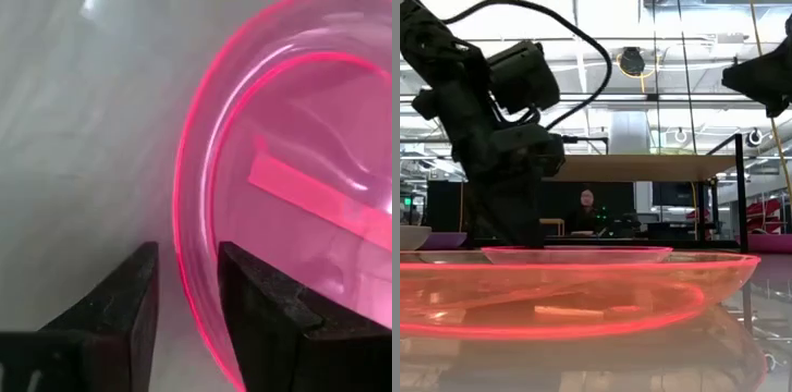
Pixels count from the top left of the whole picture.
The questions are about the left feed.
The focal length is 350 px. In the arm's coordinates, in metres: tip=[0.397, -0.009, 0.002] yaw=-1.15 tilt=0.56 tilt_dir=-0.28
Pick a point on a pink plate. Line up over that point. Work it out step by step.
Pink plate: pixel (329, 186)
Where the gripper would land: (190, 260)
Gap right in the picture ≈ 0.056 m
Gap up in the picture ≈ 0.025 m
Picture right, in the arm's axes = (cos(yaw), sin(yaw)) = (cos(-1.15), sin(-1.15)) = (0.408, -0.913)
Picture up, in the arm's axes = (-sin(yaw), cos(yaw)) = (0.913, 0.408)
Move = gap right × picture right + gap up × picture up = 0.056 × (0.408, -0.913) + 0.025 × (0.913, 0.408) = (0.046, -0.041) m
New position = tip + move = (0.397, -0.009) + (0.046, -0.041) = (0.443, -0.050) m
Length of the move = √(0.046² + (-0.041)²) = 0.062 m
Lined up before moving (within 0.02 m)? 0.062 ≥ 0.02, so no
